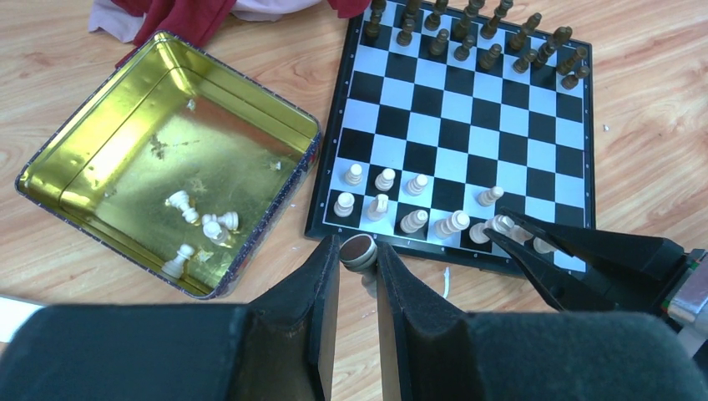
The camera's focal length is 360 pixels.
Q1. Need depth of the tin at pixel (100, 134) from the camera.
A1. It's about 30.9 cm away.

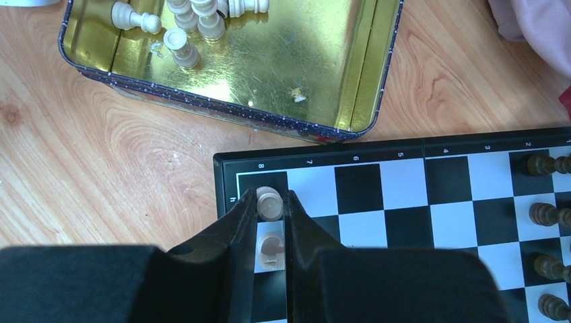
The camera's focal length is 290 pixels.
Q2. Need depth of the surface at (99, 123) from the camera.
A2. It's about 19.6 cm away.

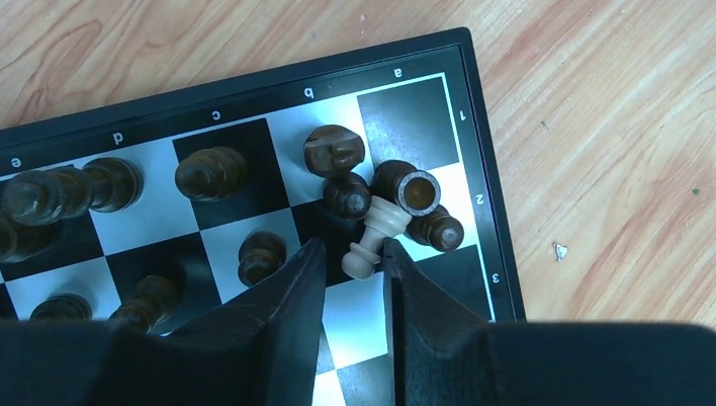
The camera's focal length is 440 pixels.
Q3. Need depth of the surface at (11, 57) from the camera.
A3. It's about 15.1 cm away.

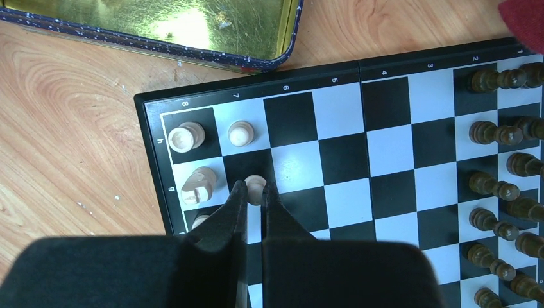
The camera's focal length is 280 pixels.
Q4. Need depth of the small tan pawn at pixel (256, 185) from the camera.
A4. It's about 13.5 cm away.

